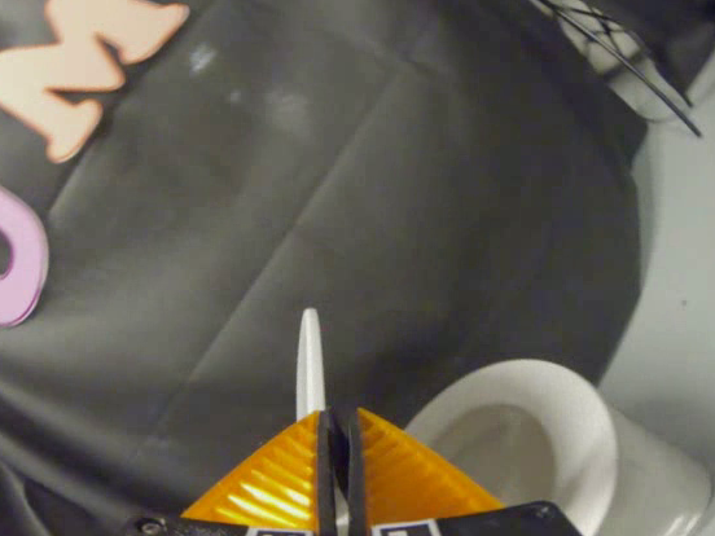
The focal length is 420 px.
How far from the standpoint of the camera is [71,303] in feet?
1.820

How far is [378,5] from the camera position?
558mm

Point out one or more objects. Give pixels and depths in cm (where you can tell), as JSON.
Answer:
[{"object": "white toilet bowl", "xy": [586, 439]}, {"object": "white floor", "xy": [711, 308]}, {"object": "black cloth wall", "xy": [334, 180], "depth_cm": 57.3}, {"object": "thin white toilet lid", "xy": [310, 356]}]

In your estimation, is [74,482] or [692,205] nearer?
[74,482]

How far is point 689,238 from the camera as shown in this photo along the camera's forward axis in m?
0.564

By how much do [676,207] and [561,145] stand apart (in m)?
0.294

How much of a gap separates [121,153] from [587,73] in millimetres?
861

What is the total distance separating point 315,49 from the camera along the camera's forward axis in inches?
21.88

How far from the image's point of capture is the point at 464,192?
592mm

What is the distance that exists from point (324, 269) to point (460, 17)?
54.3 centimetres

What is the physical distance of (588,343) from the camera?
636 millimetres

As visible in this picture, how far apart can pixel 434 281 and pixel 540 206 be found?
0.731 feet

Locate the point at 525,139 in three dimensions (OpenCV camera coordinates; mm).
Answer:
(273, -231, 603)

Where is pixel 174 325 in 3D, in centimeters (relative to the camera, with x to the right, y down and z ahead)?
(-26.7, 10.3, 56.9)

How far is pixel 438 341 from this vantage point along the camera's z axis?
60.4 centimetres

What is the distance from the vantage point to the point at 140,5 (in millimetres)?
518
